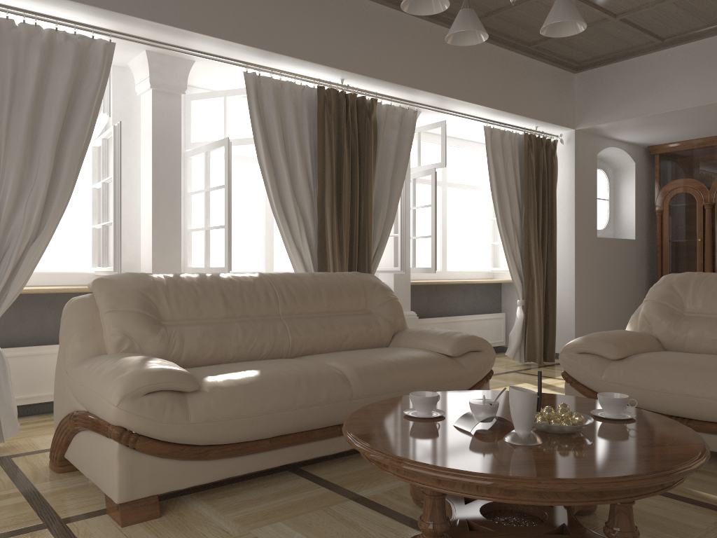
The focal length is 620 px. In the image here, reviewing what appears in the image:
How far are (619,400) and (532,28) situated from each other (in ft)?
12.7

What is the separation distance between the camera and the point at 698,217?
663cm

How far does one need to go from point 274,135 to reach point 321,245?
0.81 meters

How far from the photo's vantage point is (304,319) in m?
3.37

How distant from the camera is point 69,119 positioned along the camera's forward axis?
3414 millimetres

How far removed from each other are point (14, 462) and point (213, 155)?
2.64 meters

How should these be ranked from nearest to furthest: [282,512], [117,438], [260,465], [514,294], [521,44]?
[117,438], [282,512], [260,465], [521,44], [514,294]

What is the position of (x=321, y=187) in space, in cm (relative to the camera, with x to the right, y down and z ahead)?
(-26, -57, 435)

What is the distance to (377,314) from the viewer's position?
12.1 ft

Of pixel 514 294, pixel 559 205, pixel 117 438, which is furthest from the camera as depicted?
pixel 514 294

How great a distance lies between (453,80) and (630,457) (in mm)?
3901

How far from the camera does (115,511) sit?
224 cm

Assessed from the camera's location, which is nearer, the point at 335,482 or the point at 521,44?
the point at 335,482

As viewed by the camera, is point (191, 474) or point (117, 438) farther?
point (191, 474)

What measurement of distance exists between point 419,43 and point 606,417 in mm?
3502

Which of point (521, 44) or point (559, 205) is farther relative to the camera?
point (559, 205)

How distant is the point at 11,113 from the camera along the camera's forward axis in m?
3.19

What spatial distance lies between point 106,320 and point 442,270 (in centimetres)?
418

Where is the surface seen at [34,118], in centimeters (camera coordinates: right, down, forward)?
(-171, -79, 328)

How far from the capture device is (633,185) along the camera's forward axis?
6.95 meters

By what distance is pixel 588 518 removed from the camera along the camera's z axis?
2286 millimetres

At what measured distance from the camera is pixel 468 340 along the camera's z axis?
3398 millimetres

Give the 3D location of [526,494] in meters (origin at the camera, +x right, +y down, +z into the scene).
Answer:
(0.43, 0.58, 1.60)
